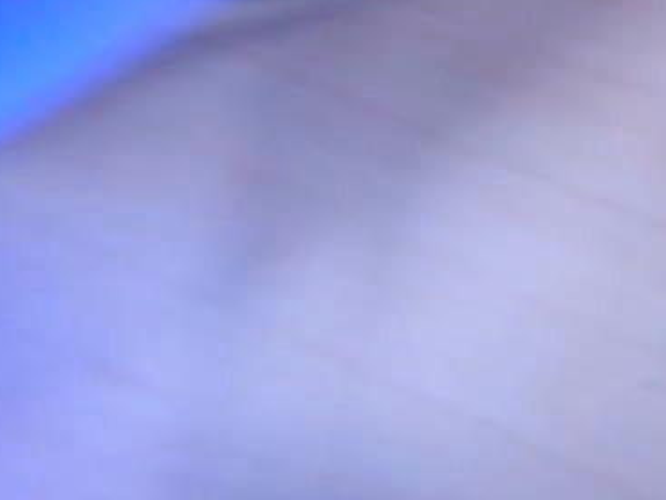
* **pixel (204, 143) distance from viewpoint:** 75 mm
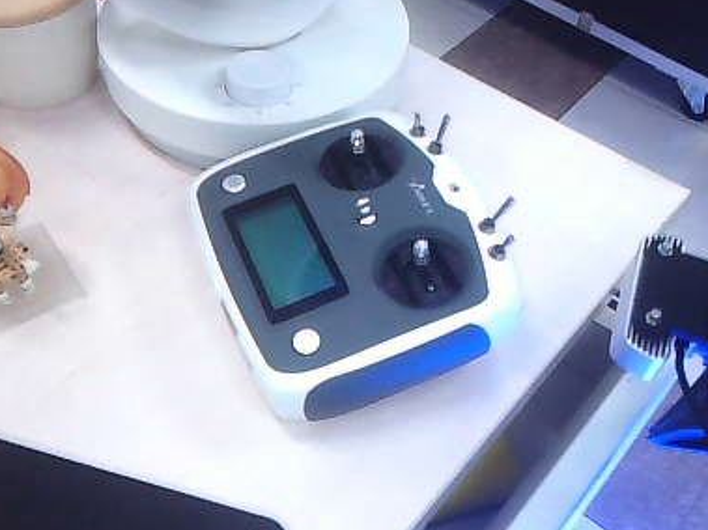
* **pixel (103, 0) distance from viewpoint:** 584 mm
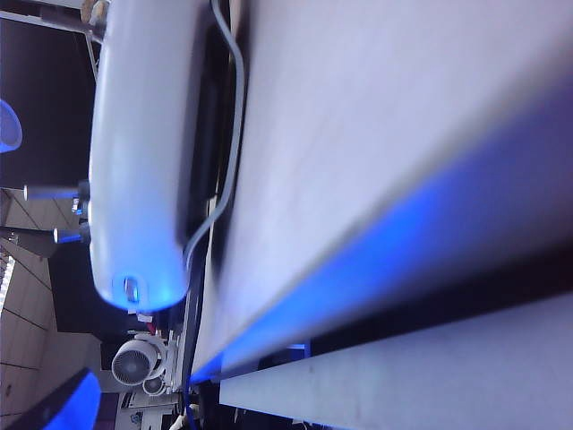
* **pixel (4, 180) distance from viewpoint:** 867 mm
